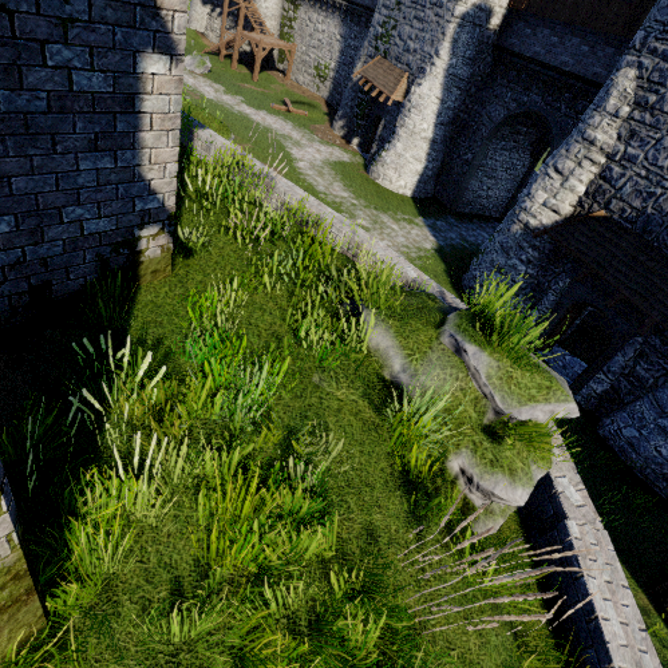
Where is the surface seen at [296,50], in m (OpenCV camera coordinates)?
(-3.56, -26.73, 38.62)

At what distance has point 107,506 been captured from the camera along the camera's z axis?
3.60 m

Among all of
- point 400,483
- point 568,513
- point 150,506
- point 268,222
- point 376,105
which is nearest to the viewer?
point 150,506

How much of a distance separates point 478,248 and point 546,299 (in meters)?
7.40

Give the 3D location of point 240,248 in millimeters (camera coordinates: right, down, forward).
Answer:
(-1594, -1461, 7096)

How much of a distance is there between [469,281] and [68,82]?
1718 centimetres

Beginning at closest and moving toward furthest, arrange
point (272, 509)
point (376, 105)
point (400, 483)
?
point (272, 509) → point (400, 483) → point (376, 105)

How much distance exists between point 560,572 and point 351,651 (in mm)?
2772

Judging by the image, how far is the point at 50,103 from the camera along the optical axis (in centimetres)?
354

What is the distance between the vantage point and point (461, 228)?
24321mm

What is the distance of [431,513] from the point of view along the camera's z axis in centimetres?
457

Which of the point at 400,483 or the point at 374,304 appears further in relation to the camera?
the point at 374,304

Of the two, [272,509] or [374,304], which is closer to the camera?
[272,509]

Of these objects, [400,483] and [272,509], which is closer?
[272,509]

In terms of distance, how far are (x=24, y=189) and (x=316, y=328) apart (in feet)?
11.6

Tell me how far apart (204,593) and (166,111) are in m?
4.53

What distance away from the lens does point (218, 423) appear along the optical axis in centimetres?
451

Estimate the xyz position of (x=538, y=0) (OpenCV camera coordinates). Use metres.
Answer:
(9.34, -15.28, 19.20)

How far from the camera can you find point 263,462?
435 cm

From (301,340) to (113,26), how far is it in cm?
386

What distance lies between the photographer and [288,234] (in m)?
7.57

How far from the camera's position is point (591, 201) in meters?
14.8

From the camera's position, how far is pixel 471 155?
2437 centimetres
